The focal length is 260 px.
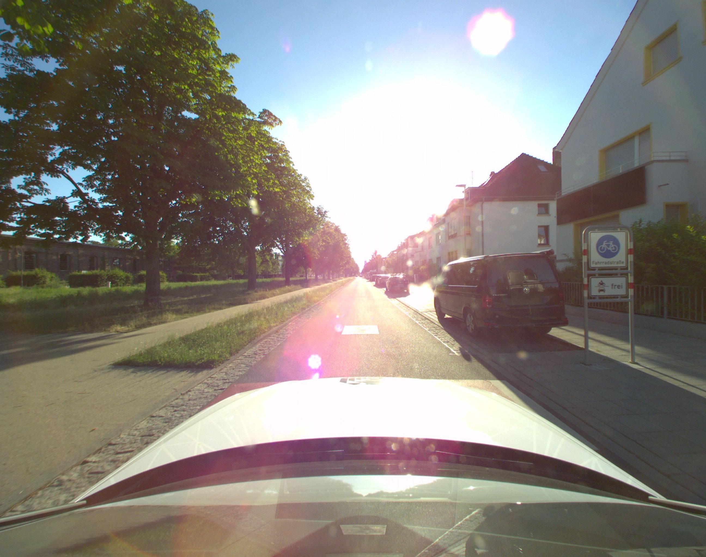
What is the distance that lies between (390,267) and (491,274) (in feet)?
162

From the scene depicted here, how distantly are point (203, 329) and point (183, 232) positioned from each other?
19.5 ft

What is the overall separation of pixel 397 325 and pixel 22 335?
31.9ft

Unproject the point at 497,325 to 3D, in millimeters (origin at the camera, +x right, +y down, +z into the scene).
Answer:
(3013, 1027, 5698)

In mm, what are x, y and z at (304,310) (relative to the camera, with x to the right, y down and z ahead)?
(-2416, 1480, 11907)

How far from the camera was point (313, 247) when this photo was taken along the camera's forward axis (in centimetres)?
2902

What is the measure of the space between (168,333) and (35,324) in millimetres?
4032

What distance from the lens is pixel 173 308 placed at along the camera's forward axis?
34.9 ft

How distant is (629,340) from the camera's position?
18.0 ft

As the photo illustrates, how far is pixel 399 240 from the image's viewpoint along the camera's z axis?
44050 millimetres

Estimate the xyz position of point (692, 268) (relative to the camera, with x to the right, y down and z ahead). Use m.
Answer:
(7.01, -0.17, 5.53)

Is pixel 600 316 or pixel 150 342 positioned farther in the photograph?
pixel 600 316

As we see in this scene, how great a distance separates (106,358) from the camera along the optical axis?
5.00 meters

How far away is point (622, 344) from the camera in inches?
207

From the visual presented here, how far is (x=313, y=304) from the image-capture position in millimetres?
14173

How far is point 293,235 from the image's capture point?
23153 mm

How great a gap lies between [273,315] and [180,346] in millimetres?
4622

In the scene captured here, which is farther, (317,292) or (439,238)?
(439,238)

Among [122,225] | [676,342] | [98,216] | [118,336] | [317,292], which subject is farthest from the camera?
[317,292]

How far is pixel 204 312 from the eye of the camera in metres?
10.9

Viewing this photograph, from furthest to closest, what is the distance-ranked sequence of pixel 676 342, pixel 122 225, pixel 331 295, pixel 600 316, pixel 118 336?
1. pixel 331 295
2. pixel 122 225
3. pixel 600 316
4. pixel 118 336
5. pixel 676 342

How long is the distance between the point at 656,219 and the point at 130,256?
7100 centimetres

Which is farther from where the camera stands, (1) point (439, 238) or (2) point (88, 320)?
(1) point (439, 238)
